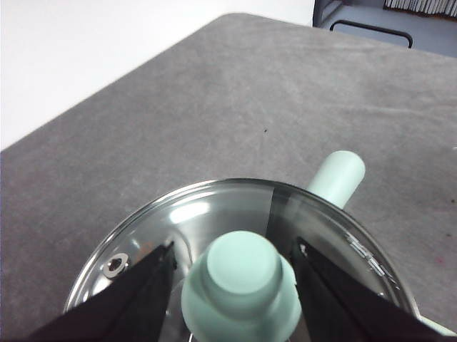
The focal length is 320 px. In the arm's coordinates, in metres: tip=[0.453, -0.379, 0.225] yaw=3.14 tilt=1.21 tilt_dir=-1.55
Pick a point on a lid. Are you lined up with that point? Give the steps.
Lid: at (197, 213)
Spot straight below the gripper: (236, 249)
Error right in the picture ≈ -0.027 m
Error up in the picture ≈ 0.062 m
Picture right, in the arm's axes = (cos(yaw), sin(yaw)) = (cos(3.14), sin(3.14)) = (-1.000, 0.002)
Picture up, in the arm's axes = (-sin(yaw), cos(yaw)) = (-0.002, -1.000)
Move = error right × picture right + error up × picture up = -0.027 × (-1.000, 0.002) + 0.062 × (-0.002, -1.000) = (0.027, -0.062) m
Goal = tip + move = (0.453, -0.379) + (0.027, -0.062) = (0.480, -0.441) m
Length of the move = √(0.027² + (-0.062)²) = 0.068 m
Lined up (within 0.02 m)? 0.068 ≥ 0.02, so no
